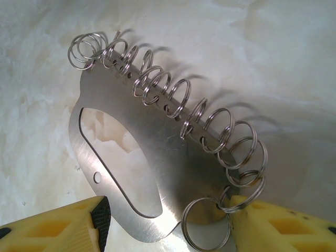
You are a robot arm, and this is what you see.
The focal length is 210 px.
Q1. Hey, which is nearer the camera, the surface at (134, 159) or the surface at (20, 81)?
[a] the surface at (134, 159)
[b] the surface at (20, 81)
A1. a

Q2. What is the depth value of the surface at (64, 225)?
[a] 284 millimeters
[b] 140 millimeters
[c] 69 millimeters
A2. c

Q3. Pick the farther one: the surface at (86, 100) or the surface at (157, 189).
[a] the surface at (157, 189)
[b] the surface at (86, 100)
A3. b

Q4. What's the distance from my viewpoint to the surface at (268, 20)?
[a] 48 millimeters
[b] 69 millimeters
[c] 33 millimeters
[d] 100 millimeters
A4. d

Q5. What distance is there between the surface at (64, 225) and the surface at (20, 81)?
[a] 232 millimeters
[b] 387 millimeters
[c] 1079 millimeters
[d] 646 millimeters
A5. a

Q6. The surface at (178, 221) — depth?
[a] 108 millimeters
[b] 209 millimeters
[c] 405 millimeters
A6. a

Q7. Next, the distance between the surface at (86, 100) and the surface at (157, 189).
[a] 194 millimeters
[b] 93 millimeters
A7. b

